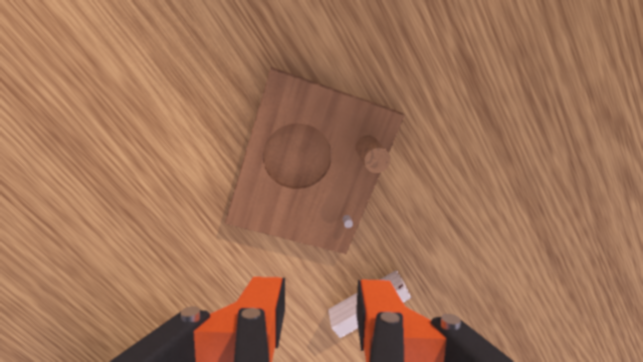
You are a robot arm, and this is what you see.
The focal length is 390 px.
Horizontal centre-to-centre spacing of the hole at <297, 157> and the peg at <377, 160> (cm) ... 4
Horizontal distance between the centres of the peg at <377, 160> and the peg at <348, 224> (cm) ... 4
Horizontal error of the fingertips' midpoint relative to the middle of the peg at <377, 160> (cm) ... 4
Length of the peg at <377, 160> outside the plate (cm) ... 2
